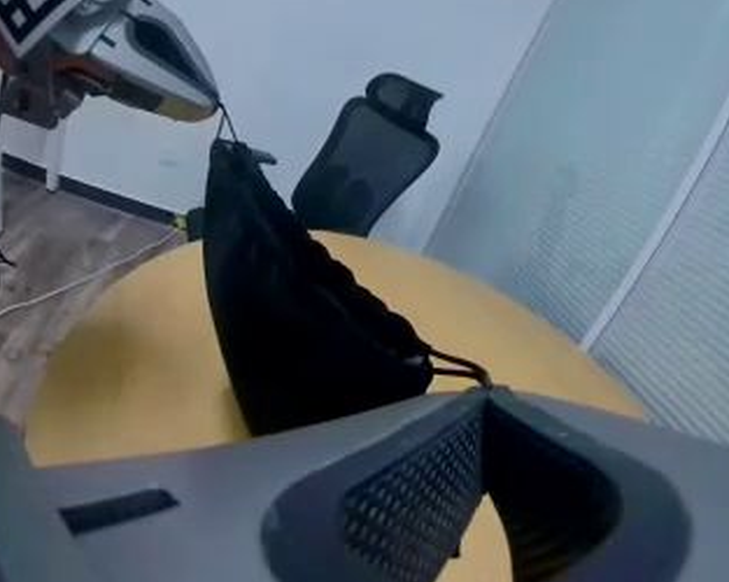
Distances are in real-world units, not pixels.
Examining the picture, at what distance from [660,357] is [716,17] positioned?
94.7cm

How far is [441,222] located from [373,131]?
64.9cm

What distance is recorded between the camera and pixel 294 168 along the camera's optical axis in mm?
1733

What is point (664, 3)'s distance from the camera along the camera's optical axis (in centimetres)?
57.0

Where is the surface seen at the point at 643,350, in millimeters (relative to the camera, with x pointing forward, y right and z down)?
(653, 625, 173)

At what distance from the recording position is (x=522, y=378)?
24.54 inches

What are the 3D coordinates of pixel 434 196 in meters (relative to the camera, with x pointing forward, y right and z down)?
(1.761, 0.346, -0.484)

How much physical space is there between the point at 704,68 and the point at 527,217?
0.756 meters

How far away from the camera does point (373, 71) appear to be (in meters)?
1.454

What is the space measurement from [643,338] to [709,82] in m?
0.693

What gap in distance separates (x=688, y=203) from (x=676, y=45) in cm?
51.4

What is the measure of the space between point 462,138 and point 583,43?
764 millimetres

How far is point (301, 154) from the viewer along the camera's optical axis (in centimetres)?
169.1

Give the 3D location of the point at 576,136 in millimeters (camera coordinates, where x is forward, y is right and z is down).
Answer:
(930, 678, -505)

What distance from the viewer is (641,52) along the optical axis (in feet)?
2.209

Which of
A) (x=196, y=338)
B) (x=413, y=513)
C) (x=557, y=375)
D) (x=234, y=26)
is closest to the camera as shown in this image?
(x=413, y=513)

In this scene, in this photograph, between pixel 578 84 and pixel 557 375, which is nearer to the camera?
pixel 557 375

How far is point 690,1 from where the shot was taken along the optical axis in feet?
1.598

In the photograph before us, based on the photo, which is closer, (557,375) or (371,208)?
(557,375)

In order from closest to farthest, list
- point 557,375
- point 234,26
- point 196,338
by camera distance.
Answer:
1. point 196,338
2. point 557,375
3. point 234,26

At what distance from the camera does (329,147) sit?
4.716ft

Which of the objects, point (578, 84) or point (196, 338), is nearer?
point (196, 338)

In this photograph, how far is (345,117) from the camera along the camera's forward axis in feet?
4.588
